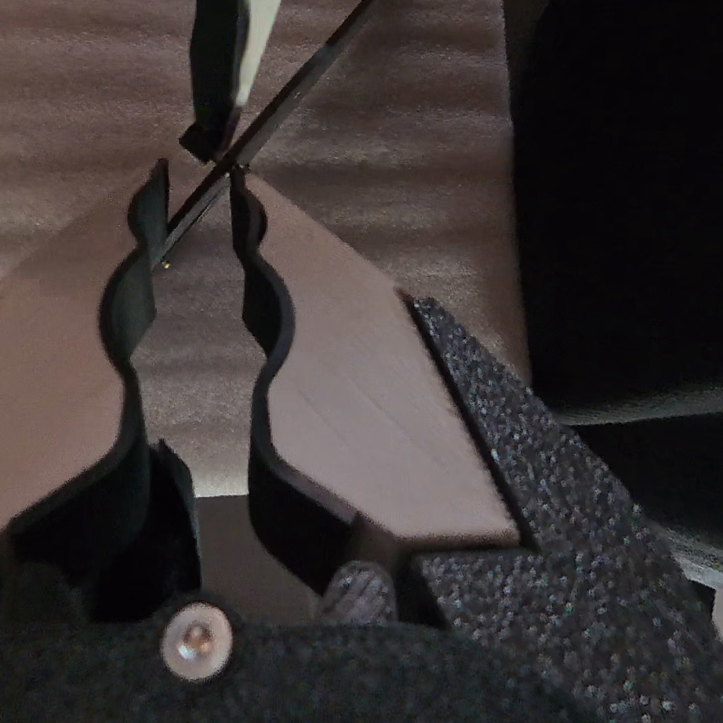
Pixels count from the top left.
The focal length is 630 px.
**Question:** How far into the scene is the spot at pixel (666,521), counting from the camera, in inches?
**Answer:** Close to 12.8 in.

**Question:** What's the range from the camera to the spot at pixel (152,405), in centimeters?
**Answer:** Around 27.8 cm.

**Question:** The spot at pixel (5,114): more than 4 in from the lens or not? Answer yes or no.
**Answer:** Yes.

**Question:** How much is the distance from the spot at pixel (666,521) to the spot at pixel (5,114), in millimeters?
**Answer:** It comes to 335 mm.

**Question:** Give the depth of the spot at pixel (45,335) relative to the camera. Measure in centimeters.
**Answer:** 8.0 cm from the camera.

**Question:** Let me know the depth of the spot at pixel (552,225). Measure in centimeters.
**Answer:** About 32.6 cm.

